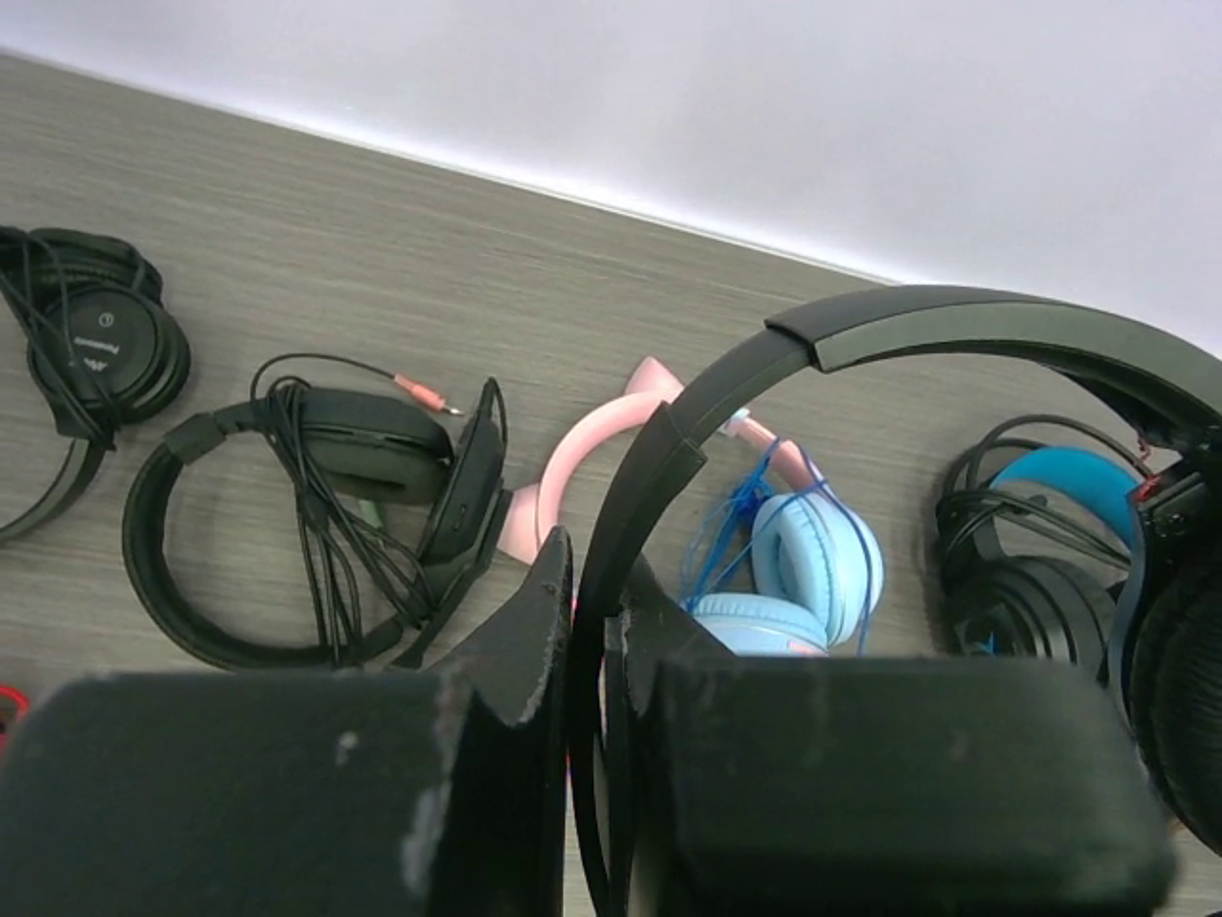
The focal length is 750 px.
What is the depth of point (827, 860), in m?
0.030
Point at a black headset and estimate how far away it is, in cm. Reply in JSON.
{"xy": [1152, 377], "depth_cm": 10.0}
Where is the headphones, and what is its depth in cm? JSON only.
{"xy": [375, 449], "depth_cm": 37.5}
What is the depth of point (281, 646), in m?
0.395
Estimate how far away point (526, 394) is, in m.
0.484
